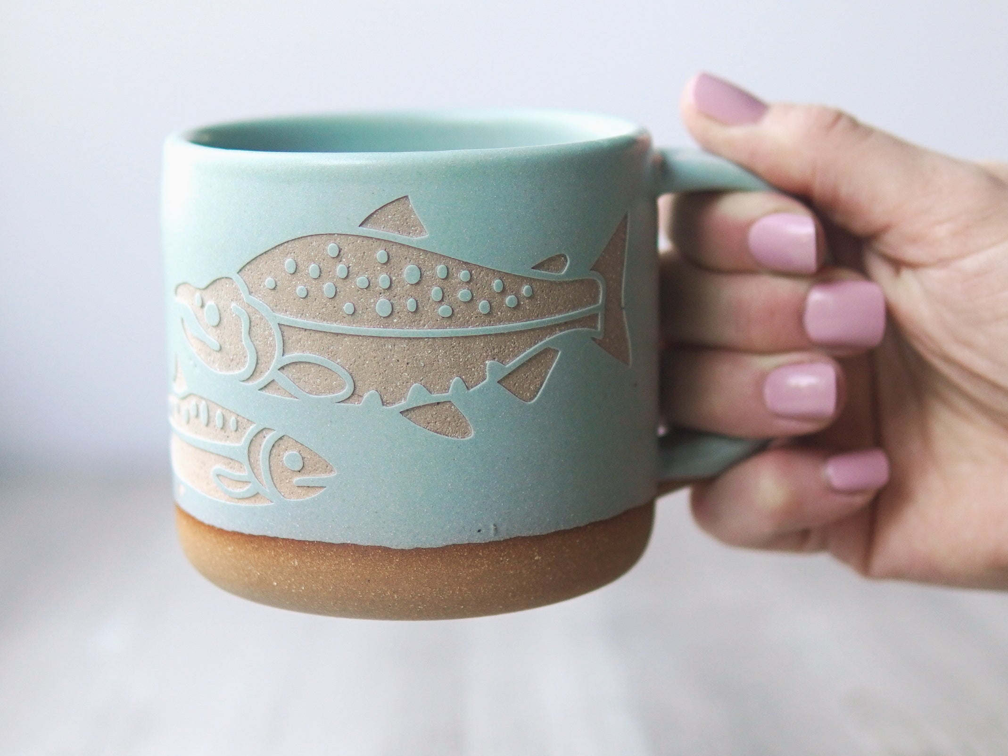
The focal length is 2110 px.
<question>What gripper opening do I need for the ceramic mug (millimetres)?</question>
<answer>85</answer>
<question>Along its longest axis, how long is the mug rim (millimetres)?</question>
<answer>90</answer>
